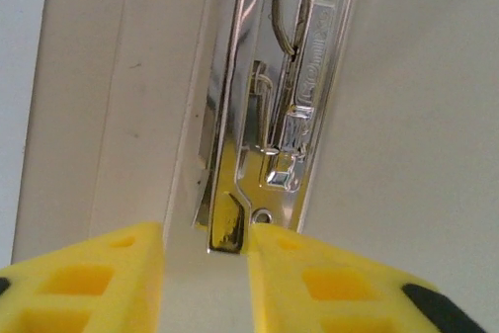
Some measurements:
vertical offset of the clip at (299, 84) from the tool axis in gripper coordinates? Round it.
Shift 0.03 m up.

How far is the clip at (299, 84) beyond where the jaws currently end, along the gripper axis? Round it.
0.02 m or so.

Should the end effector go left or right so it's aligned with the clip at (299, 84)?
right

